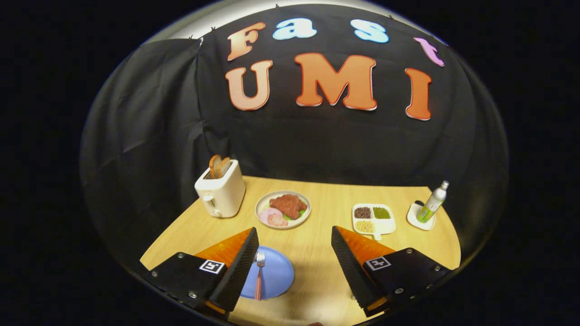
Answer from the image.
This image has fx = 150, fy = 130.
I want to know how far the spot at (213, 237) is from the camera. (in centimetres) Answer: Approx. 39.7 centimetres.
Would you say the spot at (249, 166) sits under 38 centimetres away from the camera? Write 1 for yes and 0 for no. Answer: 0
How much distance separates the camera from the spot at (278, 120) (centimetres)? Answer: Approx. 69.4 centimetres.
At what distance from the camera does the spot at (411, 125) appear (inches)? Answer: Approx. 19.8 inches.
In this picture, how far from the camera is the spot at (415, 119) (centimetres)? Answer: Approx. 48.0 centimetres.
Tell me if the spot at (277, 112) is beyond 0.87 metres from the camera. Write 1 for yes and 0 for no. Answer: 0
